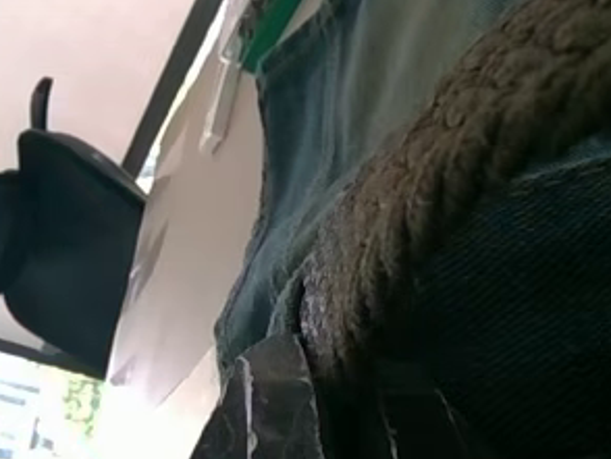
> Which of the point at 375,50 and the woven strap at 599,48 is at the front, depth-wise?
The woven strap at 599,48.
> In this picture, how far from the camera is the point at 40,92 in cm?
94.9 cm.
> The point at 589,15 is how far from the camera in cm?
7.4 cm.
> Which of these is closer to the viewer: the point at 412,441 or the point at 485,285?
The point at 412,441.
